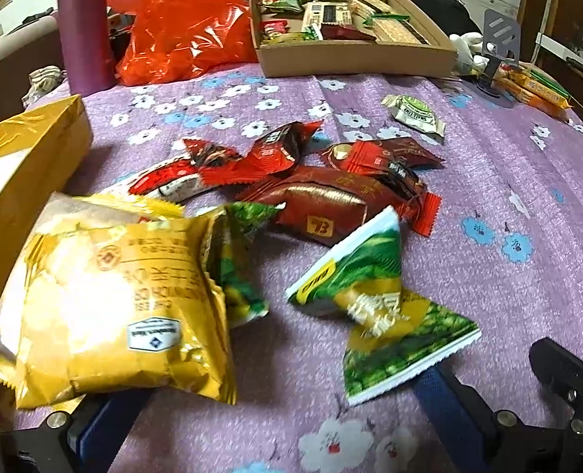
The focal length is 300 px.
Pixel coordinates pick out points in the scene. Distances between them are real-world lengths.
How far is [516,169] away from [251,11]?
31.2 cm

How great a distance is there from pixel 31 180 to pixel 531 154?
0.396 meters

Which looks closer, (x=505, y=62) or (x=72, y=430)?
(x=72, y=430)

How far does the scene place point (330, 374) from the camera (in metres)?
0.107

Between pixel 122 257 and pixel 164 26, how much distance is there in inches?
12.34

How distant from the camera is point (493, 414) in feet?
0.199

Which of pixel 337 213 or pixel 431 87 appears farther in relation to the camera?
pixel 431 87

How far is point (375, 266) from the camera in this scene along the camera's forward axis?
96mm

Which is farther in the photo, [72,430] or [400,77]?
[400,77]

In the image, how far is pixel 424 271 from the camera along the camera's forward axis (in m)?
0.138

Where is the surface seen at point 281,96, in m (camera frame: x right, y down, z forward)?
(-0.008, -0.120, 0.242)

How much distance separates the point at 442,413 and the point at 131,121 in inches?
11.51

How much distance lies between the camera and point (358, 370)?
9.8 cm

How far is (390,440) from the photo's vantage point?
89mm

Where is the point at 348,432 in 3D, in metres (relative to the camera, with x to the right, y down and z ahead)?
(0.021, 0.070, 0.092)

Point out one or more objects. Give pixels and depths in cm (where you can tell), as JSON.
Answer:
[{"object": "purple flask", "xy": [82, 17]}, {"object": "red plastic bag", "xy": [183, 17], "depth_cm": 25.6}, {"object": "cardboard tray", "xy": [356, 57], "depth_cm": 24.9}, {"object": "green pea packet", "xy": [374, 307], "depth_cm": 9.2}, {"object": "yellow biscuit packet", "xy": [115, 307], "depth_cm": 7.3}, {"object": "pale green packet", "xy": [416, 111], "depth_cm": 21.3}]

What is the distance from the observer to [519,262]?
5.53 inches

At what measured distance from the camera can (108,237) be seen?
0.087 metres
